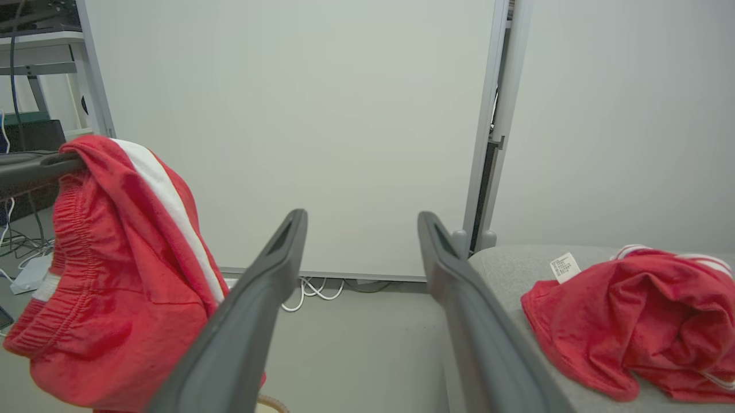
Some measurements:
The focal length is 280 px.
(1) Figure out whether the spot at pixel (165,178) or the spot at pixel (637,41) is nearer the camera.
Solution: the spot at pixel (165,178)
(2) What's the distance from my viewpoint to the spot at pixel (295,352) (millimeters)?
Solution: about 688 millimeters
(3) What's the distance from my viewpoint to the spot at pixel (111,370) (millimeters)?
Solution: about 164 millimeters
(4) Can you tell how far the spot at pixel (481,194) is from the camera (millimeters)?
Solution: about 746 millimeters
